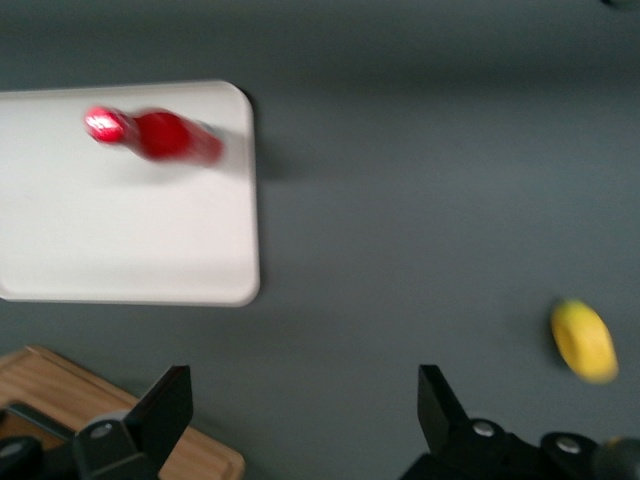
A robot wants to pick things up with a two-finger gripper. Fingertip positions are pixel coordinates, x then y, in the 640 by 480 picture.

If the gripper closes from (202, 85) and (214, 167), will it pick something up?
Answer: No

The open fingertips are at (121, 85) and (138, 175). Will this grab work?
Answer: Yes

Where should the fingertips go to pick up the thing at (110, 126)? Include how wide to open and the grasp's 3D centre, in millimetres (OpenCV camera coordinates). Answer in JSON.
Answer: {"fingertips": [[121, 89], [139, 169]], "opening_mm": 69, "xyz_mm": [-168, -96, 332]}

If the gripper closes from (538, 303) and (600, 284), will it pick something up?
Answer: No

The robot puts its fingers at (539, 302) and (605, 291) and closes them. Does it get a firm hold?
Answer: No

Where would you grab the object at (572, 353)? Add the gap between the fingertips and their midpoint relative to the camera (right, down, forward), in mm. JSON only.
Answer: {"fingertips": [[546, 343], [612, 328]], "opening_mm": 74, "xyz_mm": [290, 109, 435]}

